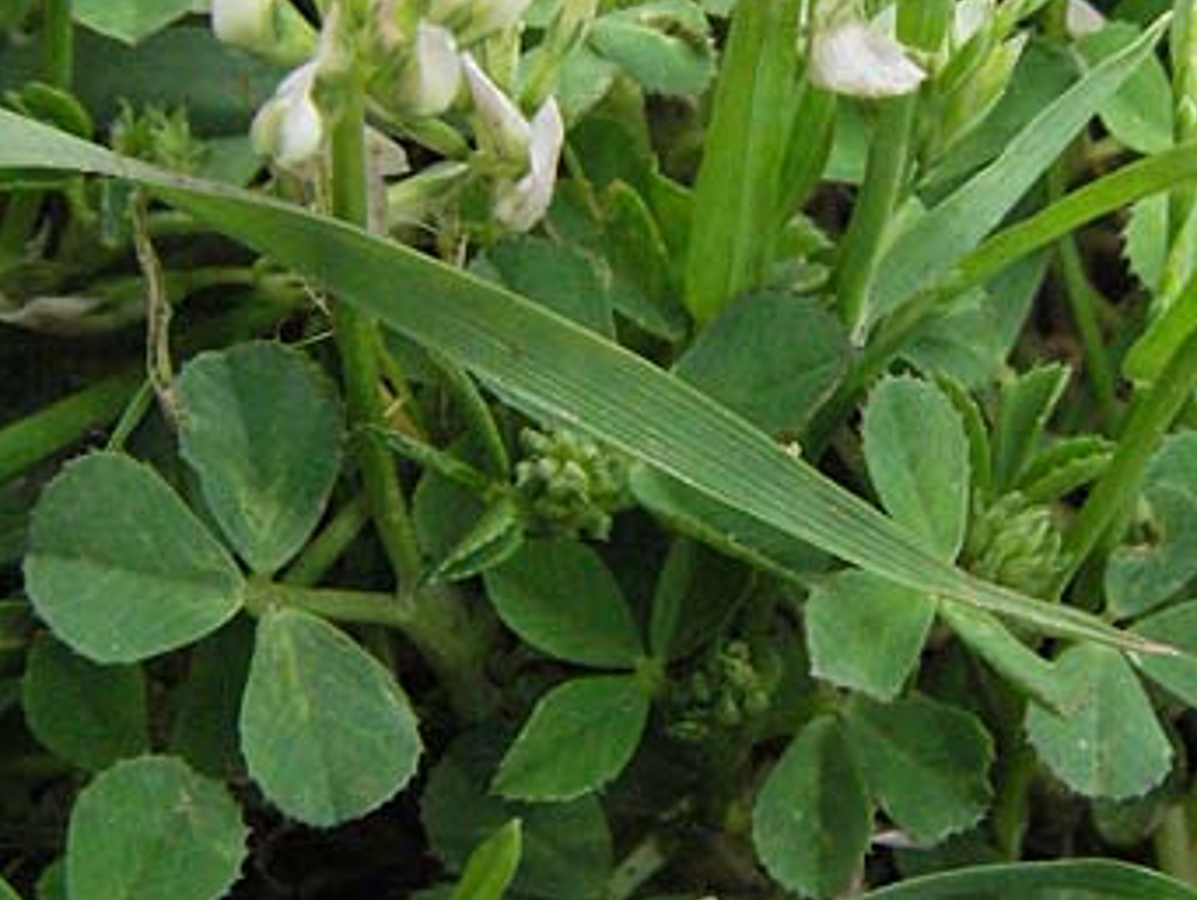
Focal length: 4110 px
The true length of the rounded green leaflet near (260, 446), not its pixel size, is 1.0 cm.
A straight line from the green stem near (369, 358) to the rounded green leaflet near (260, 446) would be 0.6 cm long.
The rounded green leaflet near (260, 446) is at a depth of 18.7 cm.
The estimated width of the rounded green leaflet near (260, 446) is 0.7 cm.
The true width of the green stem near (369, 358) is 0.2 cm.
